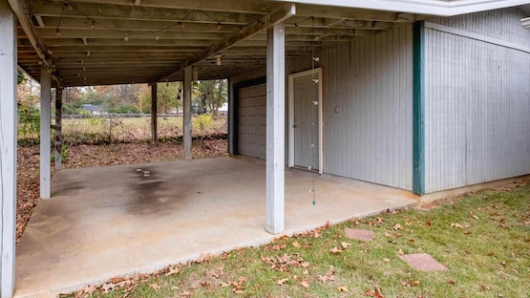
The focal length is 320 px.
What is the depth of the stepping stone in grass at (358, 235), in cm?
343.0
